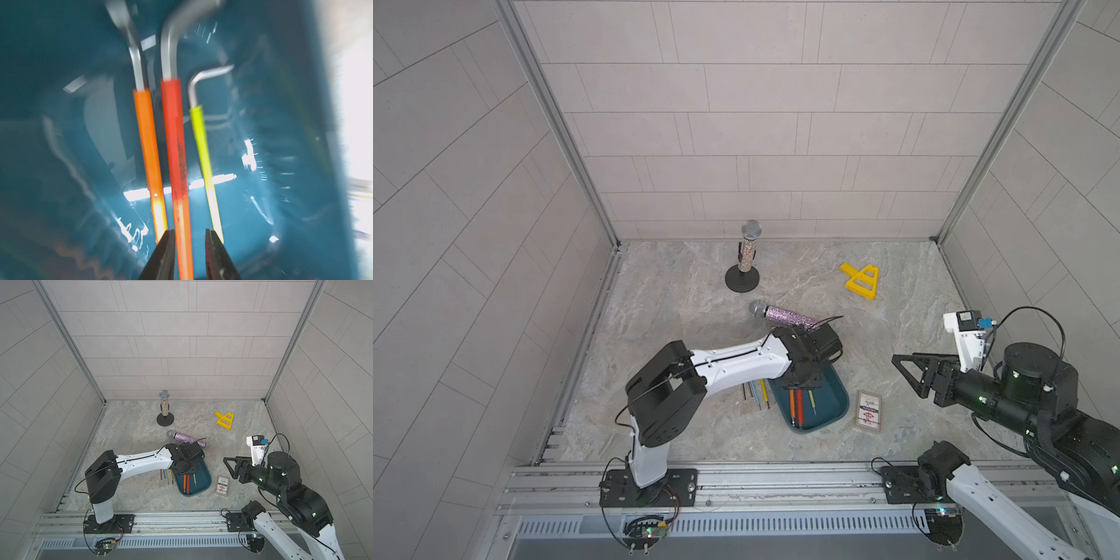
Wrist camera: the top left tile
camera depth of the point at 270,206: 15.1 cm.
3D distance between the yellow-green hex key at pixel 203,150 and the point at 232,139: 2.6 cm.
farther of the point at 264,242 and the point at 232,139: The point at 264,242.
